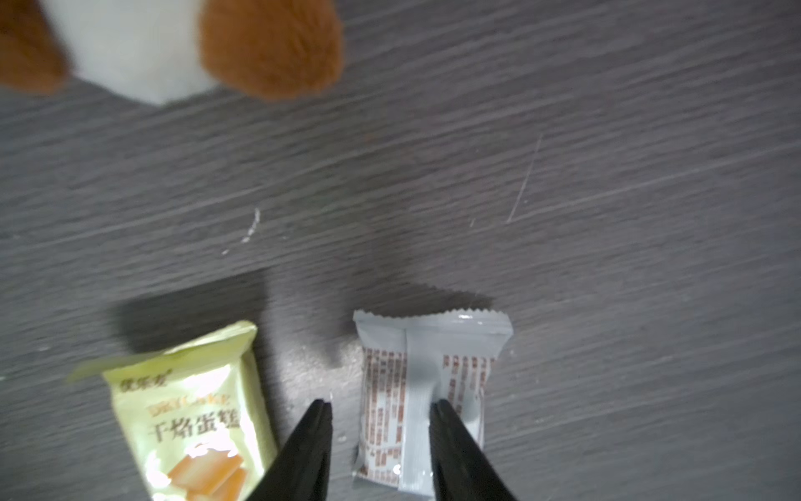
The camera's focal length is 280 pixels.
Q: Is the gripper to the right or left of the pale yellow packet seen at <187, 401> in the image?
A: right
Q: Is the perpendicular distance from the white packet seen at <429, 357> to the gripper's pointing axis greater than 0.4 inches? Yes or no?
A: yes
